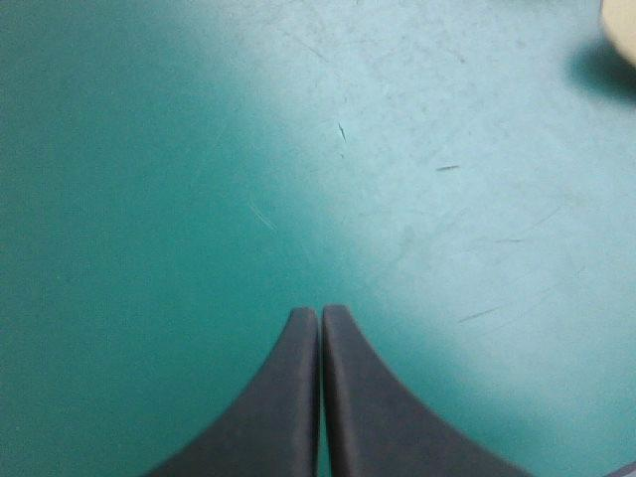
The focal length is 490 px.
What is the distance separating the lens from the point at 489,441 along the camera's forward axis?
181 millimetres

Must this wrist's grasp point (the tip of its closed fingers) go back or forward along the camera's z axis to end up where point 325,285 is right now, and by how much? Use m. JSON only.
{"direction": "forward", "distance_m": 0.088}

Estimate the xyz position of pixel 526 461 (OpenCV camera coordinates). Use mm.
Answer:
(76, 88, 177)

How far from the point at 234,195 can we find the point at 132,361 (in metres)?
0.086

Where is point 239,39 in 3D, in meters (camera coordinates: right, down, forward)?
(-0.037, -0.087, 0.245)

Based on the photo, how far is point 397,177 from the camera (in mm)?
212

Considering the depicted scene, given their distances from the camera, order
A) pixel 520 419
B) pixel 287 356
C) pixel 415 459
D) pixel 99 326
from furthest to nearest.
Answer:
pixel 99 326
pixel 520 419
pixel 287 356
pixel 415 459

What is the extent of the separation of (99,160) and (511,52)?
0.654 ft

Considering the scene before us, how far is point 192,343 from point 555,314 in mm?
147

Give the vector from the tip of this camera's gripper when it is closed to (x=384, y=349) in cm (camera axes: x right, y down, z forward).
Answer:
(2.6, 2.3, 7.7)

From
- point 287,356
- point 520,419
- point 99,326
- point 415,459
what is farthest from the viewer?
point 99,326

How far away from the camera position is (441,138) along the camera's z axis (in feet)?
0.693

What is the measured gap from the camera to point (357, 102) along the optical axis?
0.735 ft

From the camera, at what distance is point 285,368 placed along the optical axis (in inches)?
3.45

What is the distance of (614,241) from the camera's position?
187 millimetres

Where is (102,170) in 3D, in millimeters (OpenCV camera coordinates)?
(-105, -22, 245)

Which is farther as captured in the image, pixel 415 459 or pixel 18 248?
pixel 18 248

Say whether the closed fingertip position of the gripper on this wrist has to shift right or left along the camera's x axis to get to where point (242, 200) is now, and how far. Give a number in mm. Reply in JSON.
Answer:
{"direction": "left", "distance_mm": 34}

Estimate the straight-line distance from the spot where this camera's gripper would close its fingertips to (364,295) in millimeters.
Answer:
85

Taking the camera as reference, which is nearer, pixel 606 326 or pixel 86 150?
pixel 606 326

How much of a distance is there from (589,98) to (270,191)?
138 mm

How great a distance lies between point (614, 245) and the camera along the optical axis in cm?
18.7

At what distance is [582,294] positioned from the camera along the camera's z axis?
0.609 ft

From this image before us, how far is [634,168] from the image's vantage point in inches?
7.55

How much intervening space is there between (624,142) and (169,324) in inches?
7.97

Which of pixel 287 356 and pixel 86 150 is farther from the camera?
pixel 86 150

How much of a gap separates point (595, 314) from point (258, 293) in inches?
5.17
